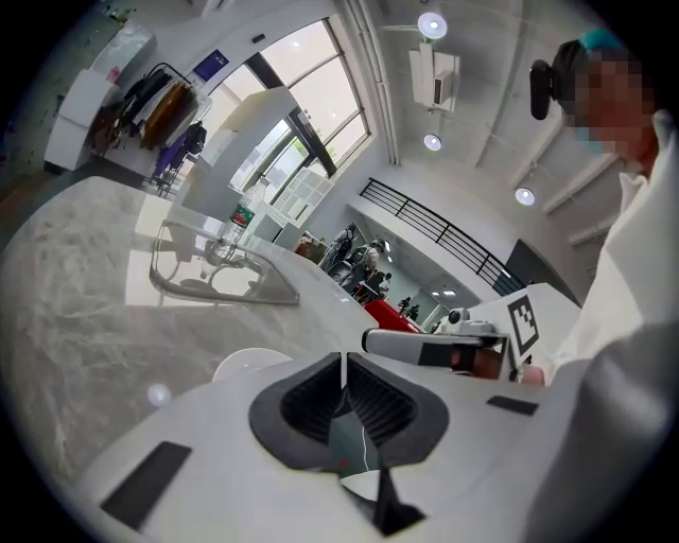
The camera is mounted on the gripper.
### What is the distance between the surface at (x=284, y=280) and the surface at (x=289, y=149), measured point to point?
12.4 ft.

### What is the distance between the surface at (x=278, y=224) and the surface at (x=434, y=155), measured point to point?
19.0 ft.

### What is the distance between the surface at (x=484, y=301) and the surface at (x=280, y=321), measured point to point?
17.0 ft.

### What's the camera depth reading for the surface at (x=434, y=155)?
14.7 ft.

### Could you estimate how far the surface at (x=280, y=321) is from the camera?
1.1 ft.

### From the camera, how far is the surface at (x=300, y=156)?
10.7 ft.

